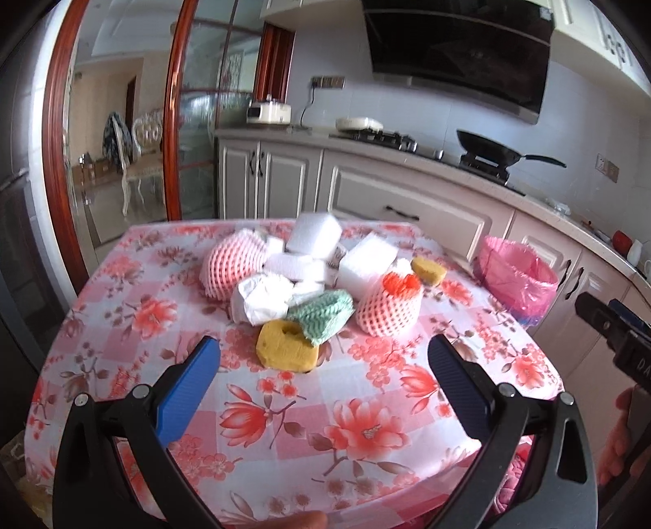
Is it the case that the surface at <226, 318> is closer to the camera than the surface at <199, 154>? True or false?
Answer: true
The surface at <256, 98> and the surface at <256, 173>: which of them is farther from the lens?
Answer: the surface at <256, 98>
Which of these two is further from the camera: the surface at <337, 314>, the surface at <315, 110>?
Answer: the surface at <315, 110>
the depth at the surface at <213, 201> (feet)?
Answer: 5.3 ft
